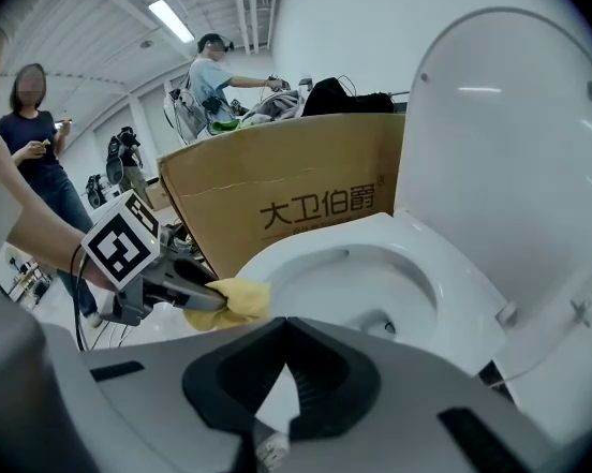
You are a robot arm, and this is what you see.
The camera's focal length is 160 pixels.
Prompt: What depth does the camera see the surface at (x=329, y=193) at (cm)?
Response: 44.2 centimetres

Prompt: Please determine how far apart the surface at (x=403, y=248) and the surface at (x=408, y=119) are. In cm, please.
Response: 26.7 centimetres

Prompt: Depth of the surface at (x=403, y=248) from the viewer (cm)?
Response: 28.5 centimetres

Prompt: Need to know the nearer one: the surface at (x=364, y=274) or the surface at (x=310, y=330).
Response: the surface at (x=310, y=330)

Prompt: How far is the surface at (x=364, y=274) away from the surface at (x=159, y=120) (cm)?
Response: 477.4 centimetres

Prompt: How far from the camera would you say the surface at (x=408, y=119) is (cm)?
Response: 26.1 centimetres

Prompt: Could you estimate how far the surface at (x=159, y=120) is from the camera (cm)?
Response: 251.5 centimetres

